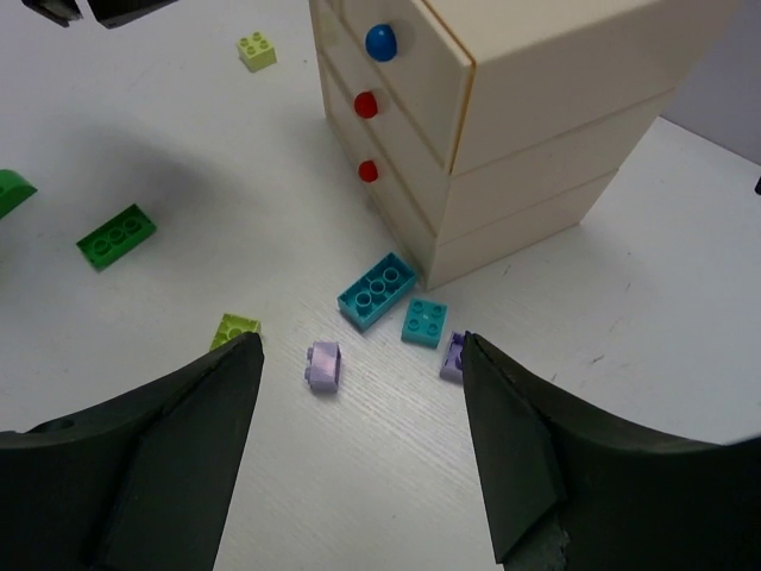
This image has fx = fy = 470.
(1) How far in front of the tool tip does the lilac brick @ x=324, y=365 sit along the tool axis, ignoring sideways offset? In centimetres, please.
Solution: 9.9cm
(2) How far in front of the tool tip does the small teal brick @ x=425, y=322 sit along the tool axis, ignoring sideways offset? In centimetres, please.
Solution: 14.2cm
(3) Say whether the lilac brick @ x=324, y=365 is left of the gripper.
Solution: Yes
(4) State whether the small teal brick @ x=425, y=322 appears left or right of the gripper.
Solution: Right
